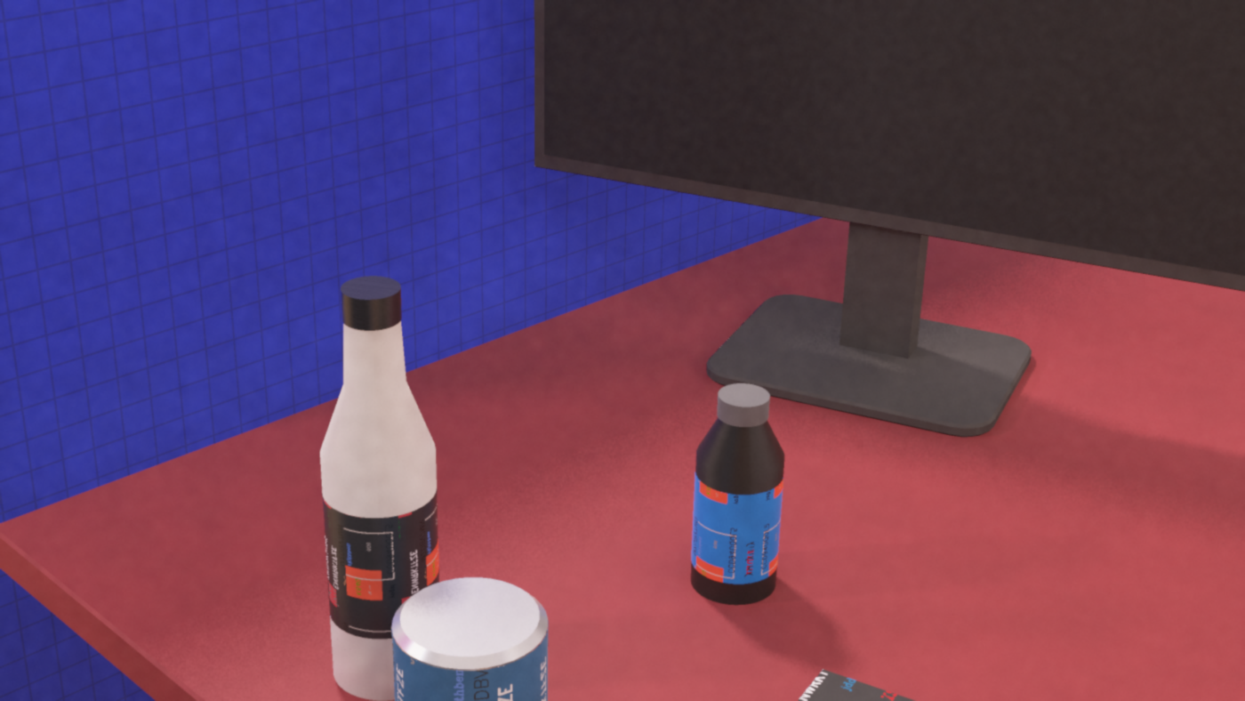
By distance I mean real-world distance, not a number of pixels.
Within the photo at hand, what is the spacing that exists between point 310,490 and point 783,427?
0.34 metres

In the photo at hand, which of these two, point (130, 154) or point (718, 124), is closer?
point (130, 154)

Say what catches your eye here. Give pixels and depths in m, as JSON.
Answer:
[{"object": "monitor", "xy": [913, 159], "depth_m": 1.245}]

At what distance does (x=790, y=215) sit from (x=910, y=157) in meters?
0.51

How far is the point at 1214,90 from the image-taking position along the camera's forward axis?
1139 millimetres

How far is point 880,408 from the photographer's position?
1.24m

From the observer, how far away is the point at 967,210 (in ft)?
4.08

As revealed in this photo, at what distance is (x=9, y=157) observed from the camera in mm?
1130

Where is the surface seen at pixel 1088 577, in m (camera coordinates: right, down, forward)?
(0.287, 0.140, 1.065)

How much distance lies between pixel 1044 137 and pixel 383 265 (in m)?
0.53

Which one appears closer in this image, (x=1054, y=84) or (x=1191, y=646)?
(x=1191, y=646)

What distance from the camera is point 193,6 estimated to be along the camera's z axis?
3.904 feet

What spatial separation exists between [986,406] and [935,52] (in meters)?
0.26

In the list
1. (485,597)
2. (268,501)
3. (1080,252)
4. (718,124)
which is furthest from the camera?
(718,124)

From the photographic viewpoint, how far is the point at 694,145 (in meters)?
1.31

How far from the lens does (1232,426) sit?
1.25 m

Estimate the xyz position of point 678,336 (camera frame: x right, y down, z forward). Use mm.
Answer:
(45, -11, 1370)

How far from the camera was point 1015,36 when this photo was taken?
118.0 centimetres
